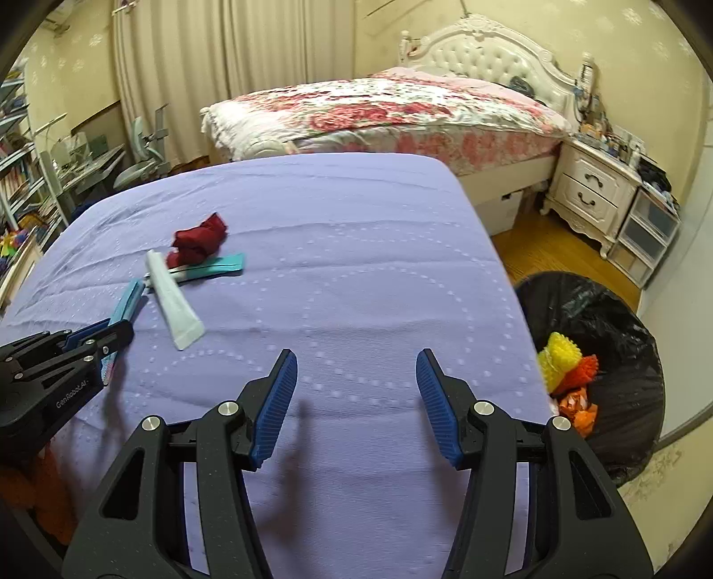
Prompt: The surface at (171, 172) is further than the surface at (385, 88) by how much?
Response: 100.0 cm farther.

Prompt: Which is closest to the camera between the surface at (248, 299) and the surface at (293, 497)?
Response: It's the surface at (293, 497).

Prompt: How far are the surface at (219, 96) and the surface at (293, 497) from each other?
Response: About 291.7 cm.

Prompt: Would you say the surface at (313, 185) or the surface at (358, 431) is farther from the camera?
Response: The surface at (313, 185) lies farther out.

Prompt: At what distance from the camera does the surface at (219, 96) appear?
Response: The camera is 189.4 cm from the surface at (219, 96).

